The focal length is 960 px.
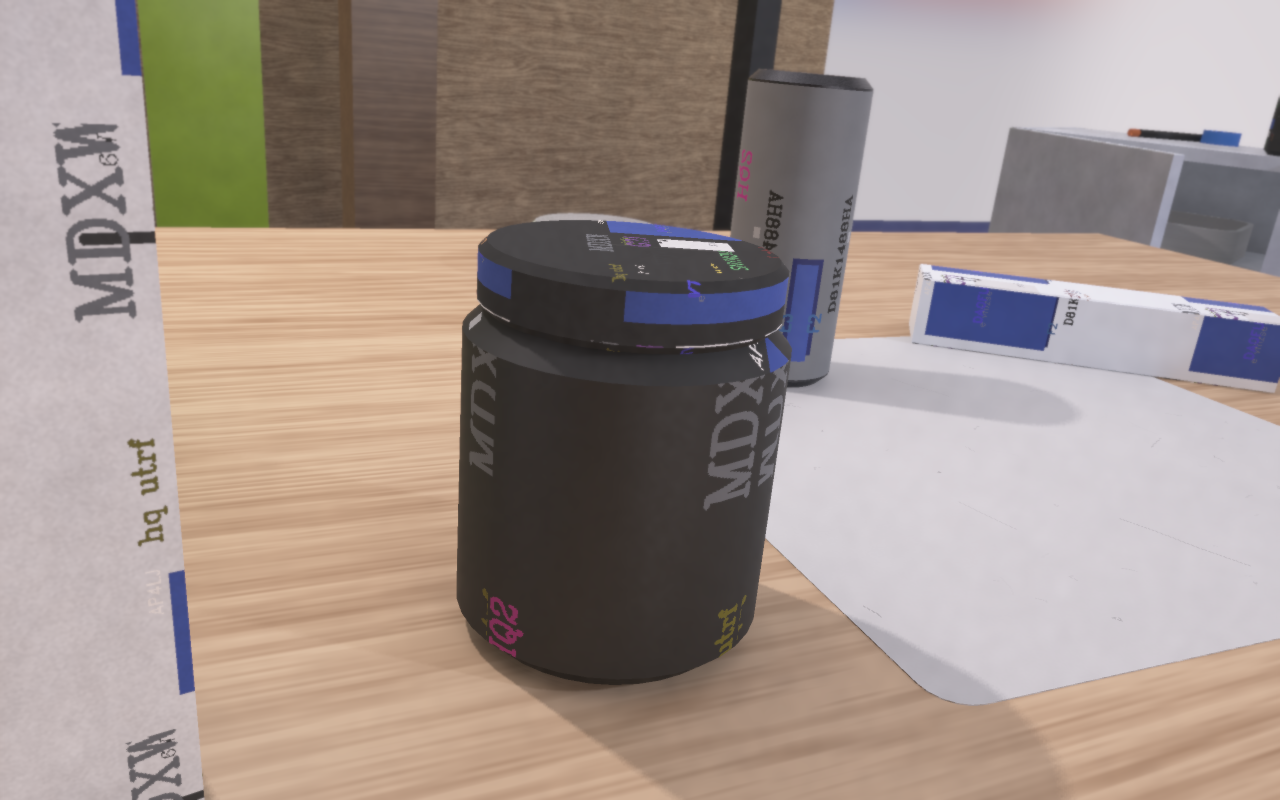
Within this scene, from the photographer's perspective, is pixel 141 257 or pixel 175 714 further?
pixel 175 714

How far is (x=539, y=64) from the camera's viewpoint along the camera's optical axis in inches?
145.75

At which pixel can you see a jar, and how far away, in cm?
(618, 445), 19.4 cm

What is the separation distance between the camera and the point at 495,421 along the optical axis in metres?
0.20

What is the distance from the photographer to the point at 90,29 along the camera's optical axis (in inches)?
4.81

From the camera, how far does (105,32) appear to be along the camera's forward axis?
123 millimetres

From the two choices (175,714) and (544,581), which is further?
(544,581)

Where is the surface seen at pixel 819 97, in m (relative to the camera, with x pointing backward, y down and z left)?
(-0.387, -0.122, -0.072)

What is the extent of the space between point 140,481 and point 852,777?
0.15 metres

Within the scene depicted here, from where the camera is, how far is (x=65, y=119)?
0.406 ft

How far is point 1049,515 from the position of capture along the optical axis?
12.89 inches

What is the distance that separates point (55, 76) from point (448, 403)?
262 millimetres

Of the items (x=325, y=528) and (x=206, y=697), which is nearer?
(x=206, y=697)

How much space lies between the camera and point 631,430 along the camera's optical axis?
19.2cm

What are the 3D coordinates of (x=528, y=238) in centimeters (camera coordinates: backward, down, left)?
(-21.7, -3.6, 2.5)

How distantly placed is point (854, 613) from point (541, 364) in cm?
11.9

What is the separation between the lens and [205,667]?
214 mm

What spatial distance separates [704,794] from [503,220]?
3.72 m
